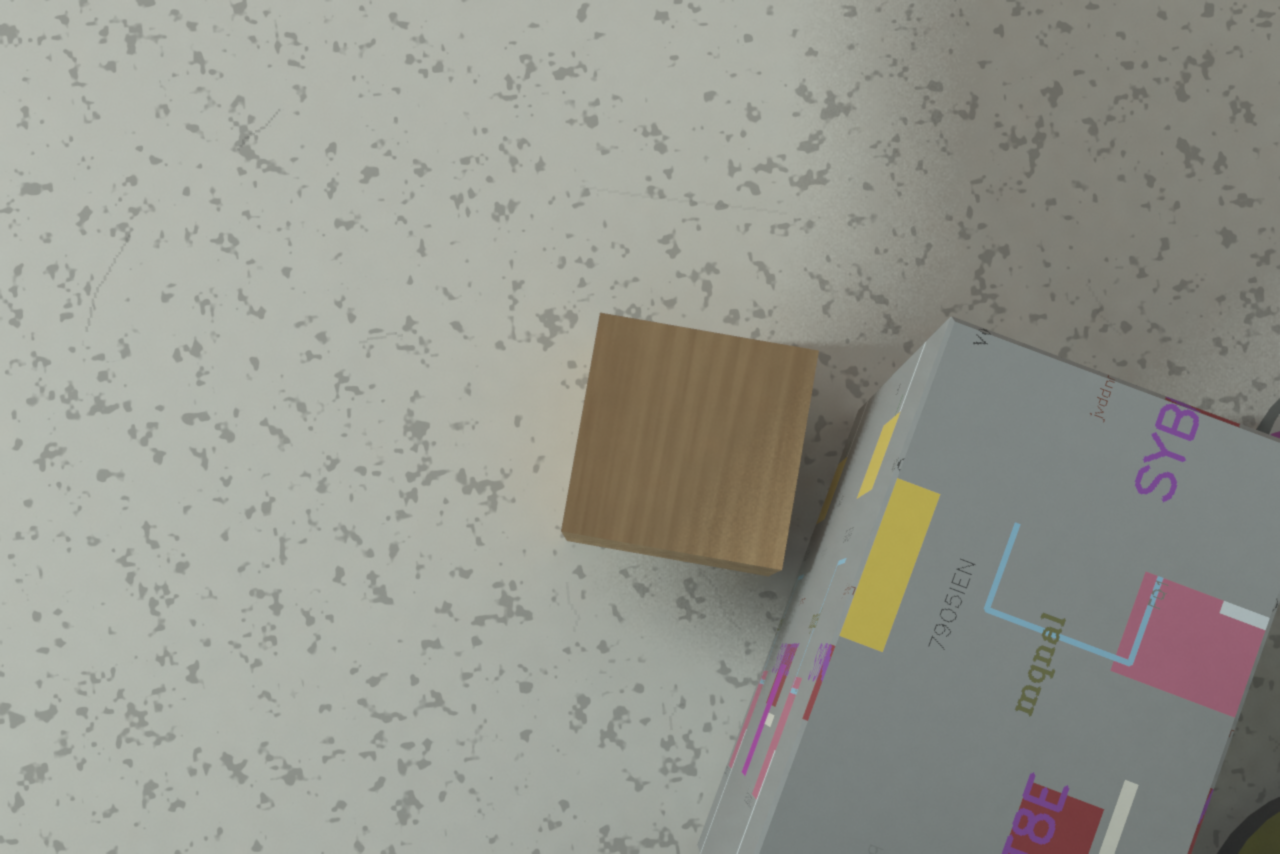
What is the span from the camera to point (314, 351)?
52.4cm

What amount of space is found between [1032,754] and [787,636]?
0.115 meters

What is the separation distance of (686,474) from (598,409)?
0.023 metres

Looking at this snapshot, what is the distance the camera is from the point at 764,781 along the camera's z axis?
394mm

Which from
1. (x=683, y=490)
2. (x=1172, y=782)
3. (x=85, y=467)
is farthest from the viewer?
(x=85, y=467)

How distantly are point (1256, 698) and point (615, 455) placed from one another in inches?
6.30

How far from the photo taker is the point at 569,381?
0.523 meters

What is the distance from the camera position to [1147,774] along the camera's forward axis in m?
0.364

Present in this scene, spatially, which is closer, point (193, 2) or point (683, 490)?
point (683, 490)

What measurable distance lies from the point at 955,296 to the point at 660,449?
9.1 cm

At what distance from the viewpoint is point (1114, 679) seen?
0.365 meters

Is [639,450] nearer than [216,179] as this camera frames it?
Yes

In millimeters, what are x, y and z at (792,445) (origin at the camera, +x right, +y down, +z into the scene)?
(32, 4, 476)

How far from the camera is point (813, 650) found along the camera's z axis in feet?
1.295

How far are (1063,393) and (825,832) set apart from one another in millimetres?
80

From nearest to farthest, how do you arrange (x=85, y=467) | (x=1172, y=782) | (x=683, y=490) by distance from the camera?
(x=1172, y=782) < (x=683, y=490) < (x=85, y=467)

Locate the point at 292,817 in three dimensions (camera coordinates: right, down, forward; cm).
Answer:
(-7.8, 8.7, 51.4)

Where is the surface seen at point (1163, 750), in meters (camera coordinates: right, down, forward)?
(0.083, 0.051, 0.364)

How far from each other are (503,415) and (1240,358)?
16.9cm

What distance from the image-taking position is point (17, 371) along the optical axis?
52.3cm

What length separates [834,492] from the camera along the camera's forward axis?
497mm

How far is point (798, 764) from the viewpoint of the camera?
1.193ft
